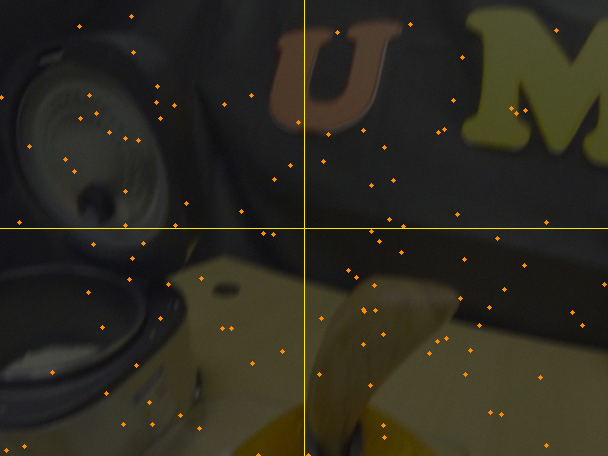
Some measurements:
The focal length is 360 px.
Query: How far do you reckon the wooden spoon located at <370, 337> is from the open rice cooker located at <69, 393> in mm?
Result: 182 millimetres
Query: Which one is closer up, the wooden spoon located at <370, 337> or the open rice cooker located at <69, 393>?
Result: the wooden spoon
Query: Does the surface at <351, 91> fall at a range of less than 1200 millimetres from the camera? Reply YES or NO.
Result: YES
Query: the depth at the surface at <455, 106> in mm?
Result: 570 millimetres
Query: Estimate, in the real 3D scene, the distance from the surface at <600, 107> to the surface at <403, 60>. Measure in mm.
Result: 387 millimetres
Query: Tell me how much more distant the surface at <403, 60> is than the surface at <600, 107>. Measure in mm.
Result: 252 millimetres
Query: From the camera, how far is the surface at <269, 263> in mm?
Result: 917 millimetres
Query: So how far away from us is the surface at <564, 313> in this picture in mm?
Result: 472 millimetres
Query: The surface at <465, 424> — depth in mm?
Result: 313 millimetres
